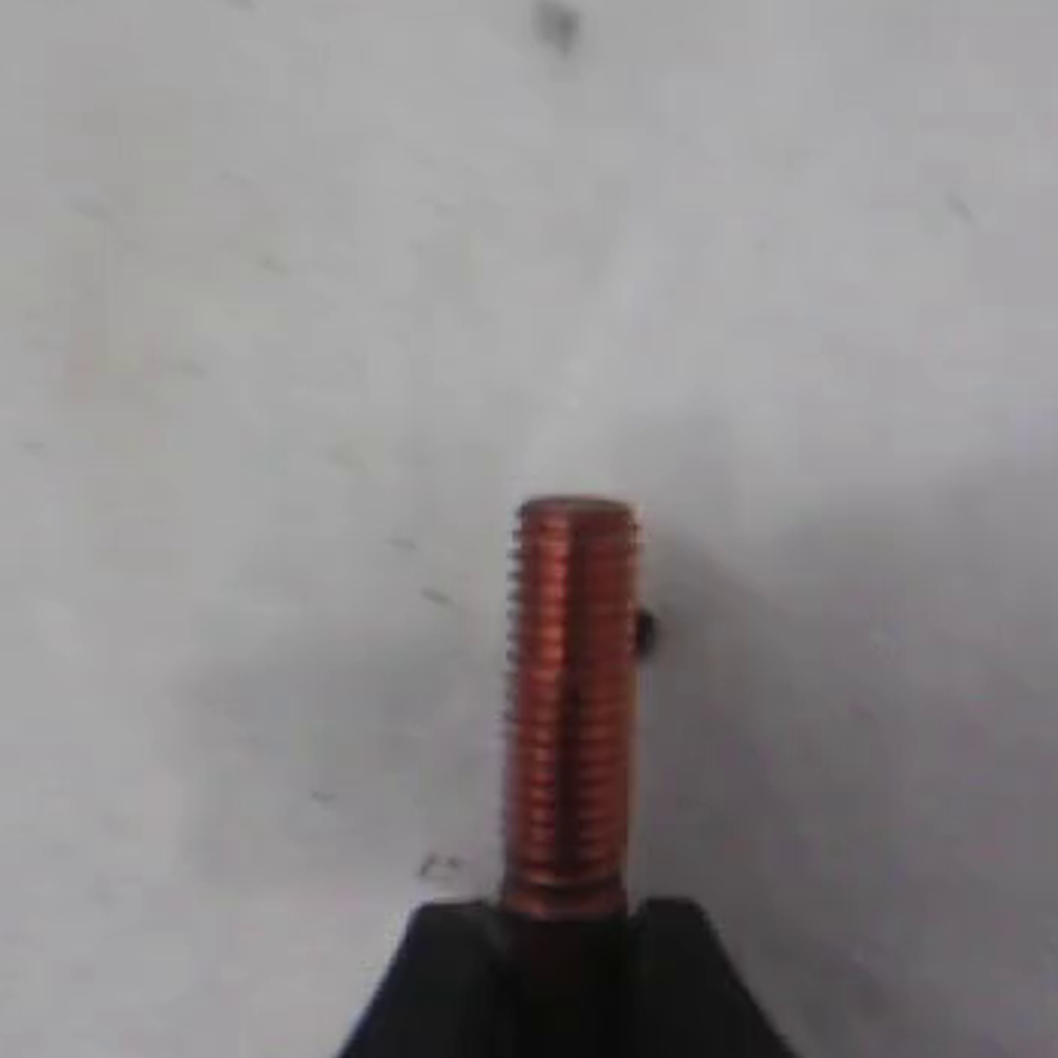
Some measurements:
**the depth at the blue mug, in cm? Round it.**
not in view

**Do you have the copper bolt in sight?**
yes

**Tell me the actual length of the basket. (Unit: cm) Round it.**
not in frame

